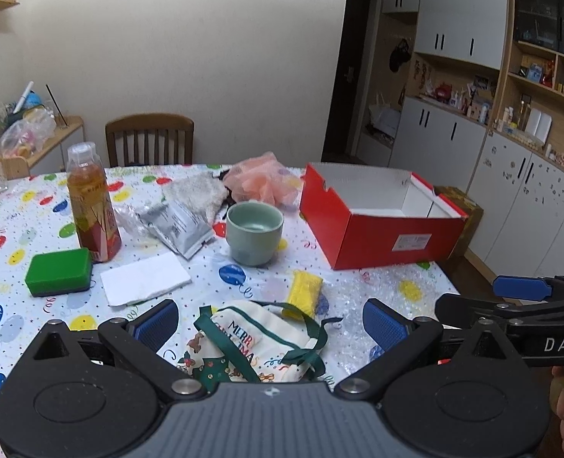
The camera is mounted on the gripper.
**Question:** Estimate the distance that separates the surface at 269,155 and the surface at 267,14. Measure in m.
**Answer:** 1.005

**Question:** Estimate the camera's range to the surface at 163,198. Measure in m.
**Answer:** 0.589

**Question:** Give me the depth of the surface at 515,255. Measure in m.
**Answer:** 1.451

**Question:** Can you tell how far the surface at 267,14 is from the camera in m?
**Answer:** 1.083

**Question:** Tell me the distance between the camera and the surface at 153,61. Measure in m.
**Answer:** 1.057

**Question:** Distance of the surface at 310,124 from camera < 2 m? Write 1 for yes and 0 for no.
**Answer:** 1

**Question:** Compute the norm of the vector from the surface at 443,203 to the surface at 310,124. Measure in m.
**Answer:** 1.086

